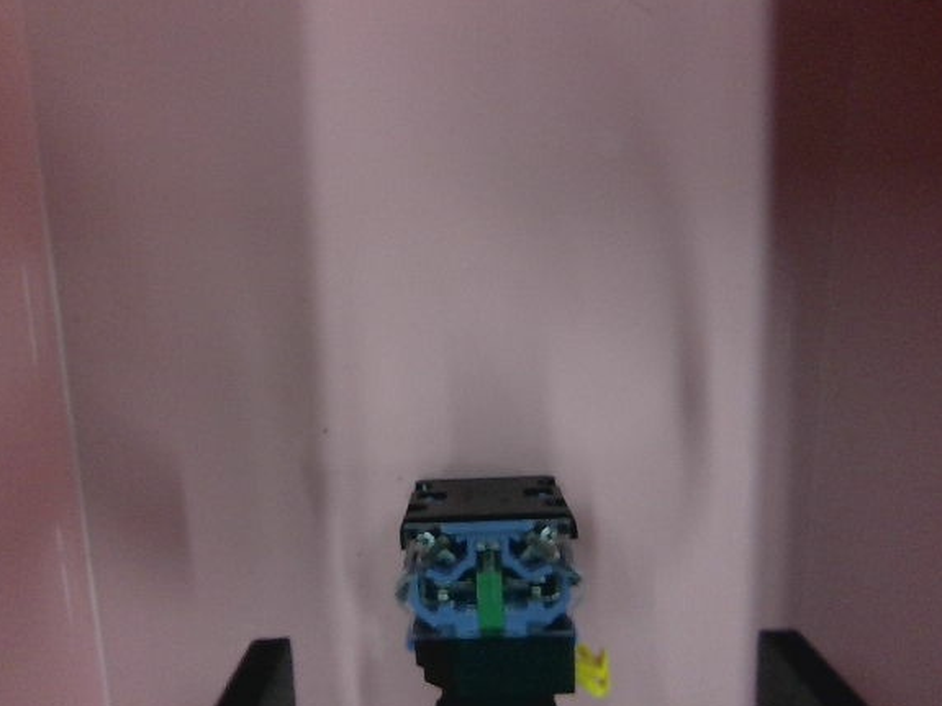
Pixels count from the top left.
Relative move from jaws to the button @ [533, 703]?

Right by 2 millimeters / down by 9 millimeters / back by 5 millimeters

